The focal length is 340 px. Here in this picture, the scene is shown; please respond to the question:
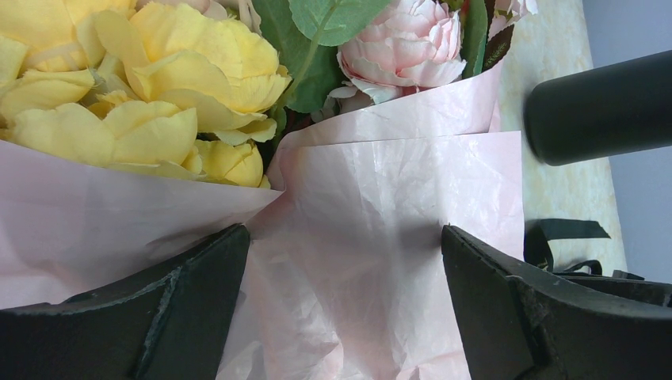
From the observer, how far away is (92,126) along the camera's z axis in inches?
3.68

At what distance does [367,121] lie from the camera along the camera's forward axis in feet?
0.434

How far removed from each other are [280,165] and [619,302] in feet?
0.365

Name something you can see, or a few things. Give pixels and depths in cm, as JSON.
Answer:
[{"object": "pink paper", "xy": [380, 198], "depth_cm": 13.5}, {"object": "vase", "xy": [602, 107], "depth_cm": 32.1}]

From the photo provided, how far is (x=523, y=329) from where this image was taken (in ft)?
0.266

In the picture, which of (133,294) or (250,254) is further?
(250,254)

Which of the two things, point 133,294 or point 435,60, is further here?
point 435,60

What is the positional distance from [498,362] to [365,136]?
8.6 centimetres

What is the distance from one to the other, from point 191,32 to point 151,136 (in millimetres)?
35

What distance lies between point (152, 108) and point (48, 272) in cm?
5.9

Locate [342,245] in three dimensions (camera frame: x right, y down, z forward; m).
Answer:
(0.000, 0.023, 0.141)

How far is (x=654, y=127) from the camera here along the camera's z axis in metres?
0.304

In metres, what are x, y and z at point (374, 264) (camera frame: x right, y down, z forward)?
(0.014, 0.031, 0.143)

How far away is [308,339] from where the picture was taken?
15.0cm

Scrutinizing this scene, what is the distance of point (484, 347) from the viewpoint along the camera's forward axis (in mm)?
104

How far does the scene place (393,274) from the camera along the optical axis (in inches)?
5.63

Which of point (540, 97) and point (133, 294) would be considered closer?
point (133, 294)

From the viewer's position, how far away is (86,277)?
0.343ft
